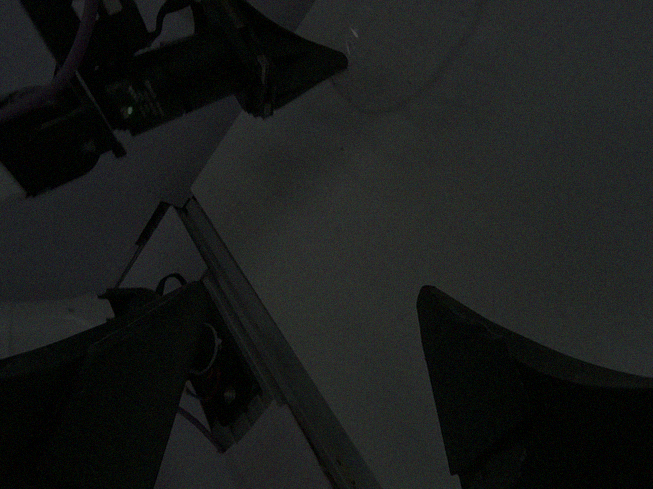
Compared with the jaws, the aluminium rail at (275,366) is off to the left.
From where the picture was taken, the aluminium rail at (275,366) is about 456 millimetres away.
